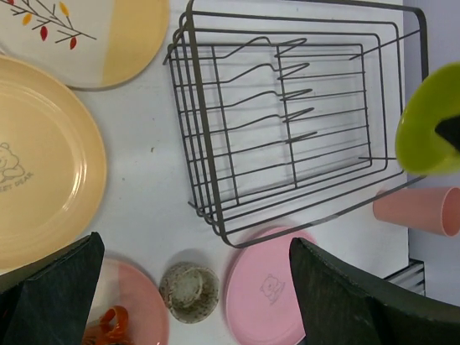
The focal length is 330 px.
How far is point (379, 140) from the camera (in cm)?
62.7
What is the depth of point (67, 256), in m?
0.115
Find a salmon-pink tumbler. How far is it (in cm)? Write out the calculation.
Location: (421, 210)
Edges: (419, 188), (419, 229)
Apparent size = 229 - 188 = 41 px
Physical size ≈ 7.3 cm
Distance = focal length · physical size / apparent size = 330 · 7.3 / 41 = 58.8 cm
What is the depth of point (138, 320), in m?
0.403
